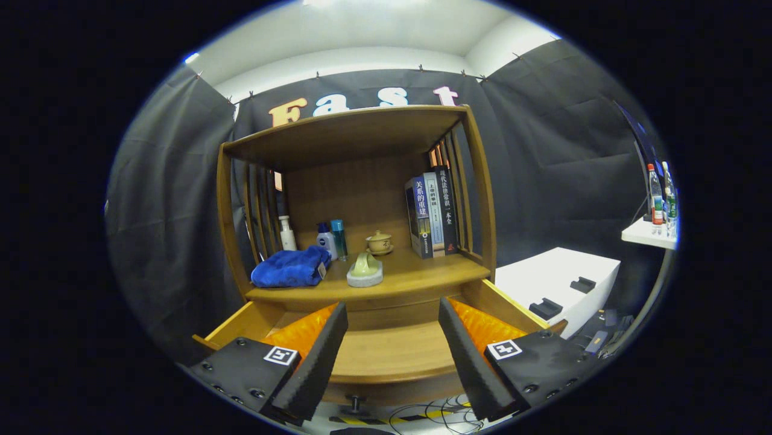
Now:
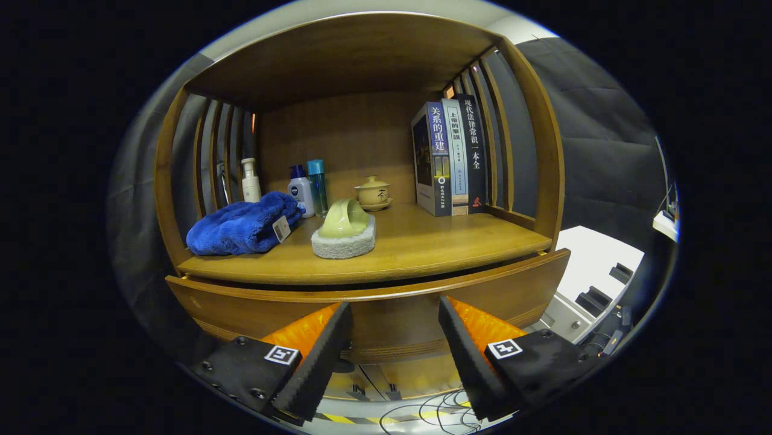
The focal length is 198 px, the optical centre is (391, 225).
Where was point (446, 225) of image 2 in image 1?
[429, 265]
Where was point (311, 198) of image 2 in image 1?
[335, 247]
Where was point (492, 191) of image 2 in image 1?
[461, 238]
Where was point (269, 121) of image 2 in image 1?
[293, 180]
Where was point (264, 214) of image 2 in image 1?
[312, 262]
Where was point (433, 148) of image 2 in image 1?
[418, 213]
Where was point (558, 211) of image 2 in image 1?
[492, 253]
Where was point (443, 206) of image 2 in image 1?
[427, 252]
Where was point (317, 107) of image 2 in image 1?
[332, 173]
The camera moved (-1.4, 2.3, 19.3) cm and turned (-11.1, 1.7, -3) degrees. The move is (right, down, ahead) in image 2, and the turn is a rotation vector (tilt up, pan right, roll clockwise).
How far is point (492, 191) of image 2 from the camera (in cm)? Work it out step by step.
Match in image 1: (461, 238)
Lens distortion: too large to triangulate
Estimated depth ≈ 33.5 cm
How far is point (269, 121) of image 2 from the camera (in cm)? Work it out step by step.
Match in image 1: (293, 180)
Lens distortion: too large to triangulate
Estimated depth ≈ 43.6 cm
